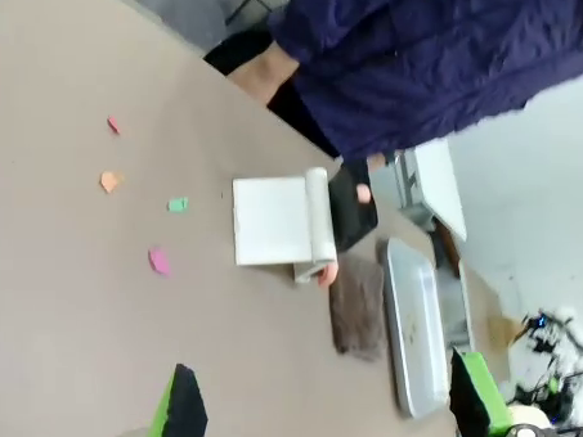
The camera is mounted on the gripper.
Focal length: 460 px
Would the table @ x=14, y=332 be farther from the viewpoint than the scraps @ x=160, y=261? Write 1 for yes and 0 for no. 0
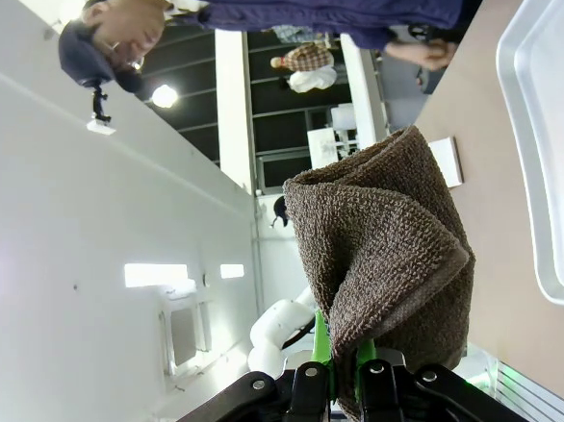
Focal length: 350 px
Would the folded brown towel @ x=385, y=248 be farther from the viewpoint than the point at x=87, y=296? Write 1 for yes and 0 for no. 0
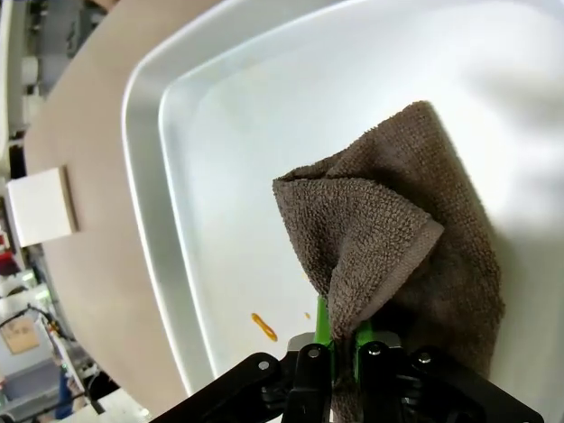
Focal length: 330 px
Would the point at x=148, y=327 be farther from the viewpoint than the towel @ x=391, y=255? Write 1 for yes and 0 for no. 1
